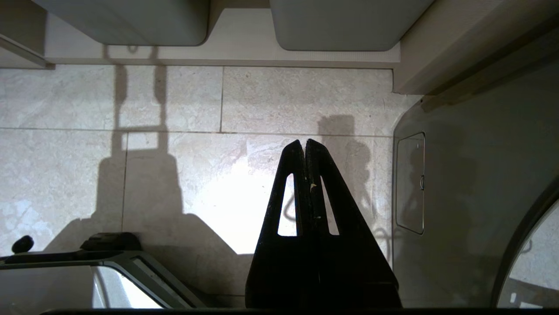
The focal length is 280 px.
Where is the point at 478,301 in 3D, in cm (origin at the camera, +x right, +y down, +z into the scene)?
(21.0, 15.6, 30.3)

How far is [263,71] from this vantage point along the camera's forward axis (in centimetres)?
59.0

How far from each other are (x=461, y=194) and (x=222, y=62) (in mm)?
467

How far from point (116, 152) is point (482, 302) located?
642 mm

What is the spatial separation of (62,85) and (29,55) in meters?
0.073

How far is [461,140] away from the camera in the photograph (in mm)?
341

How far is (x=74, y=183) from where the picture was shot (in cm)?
58.1

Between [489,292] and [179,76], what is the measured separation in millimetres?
604

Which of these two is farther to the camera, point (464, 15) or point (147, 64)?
point (147, 64)

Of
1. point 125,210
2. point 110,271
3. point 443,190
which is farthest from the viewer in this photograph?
point 125,210

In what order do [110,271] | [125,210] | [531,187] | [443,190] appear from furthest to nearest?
[125,210], [443,190], [110,271], [531,187]

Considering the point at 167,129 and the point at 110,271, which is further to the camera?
the point at 167,129

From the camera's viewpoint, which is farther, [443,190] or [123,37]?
[123,37]

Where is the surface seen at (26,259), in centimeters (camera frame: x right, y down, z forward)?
(-31.8, 12.8, 35.1)

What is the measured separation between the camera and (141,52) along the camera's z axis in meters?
0.558

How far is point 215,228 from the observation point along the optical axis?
0.570m

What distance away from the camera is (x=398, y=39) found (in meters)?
0.490

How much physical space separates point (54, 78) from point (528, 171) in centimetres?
79.9

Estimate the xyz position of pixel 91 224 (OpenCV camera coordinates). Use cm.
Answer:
(-38.8, 13.8, 57.5)

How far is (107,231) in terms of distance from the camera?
0.573 metres

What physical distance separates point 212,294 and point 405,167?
44.1cm

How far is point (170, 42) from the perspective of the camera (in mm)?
537

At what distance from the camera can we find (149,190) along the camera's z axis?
0.578 metres
